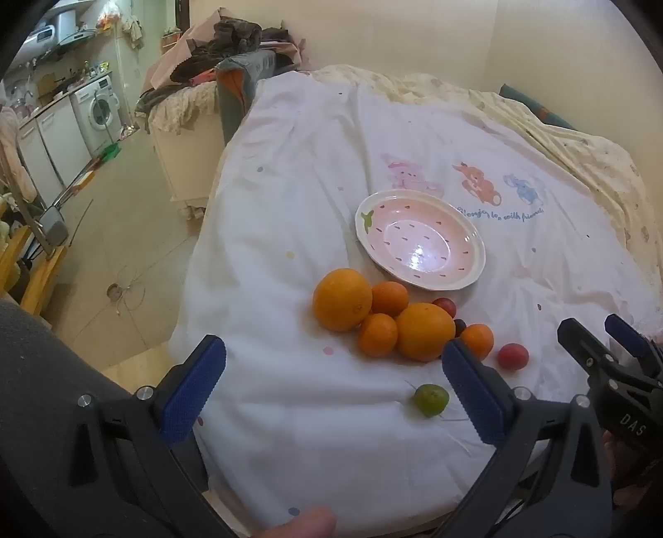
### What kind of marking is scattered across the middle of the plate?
Small dark red seed-like marks

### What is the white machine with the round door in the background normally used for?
Washing clothes

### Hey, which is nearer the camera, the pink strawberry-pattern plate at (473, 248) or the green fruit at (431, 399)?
the green fruit

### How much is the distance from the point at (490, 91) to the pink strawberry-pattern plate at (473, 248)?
1974 mm

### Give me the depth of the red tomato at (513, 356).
218 mm

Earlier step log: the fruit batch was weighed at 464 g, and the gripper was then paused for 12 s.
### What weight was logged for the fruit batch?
The fruit batch was logged at 464 g.

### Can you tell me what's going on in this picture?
Gripper jaws with blue pads hover over a white cartoon-print sheet holding a pink plate and a cluster of orange, red, green and dark fruits, with a cluttered room and a washing machine in the background.

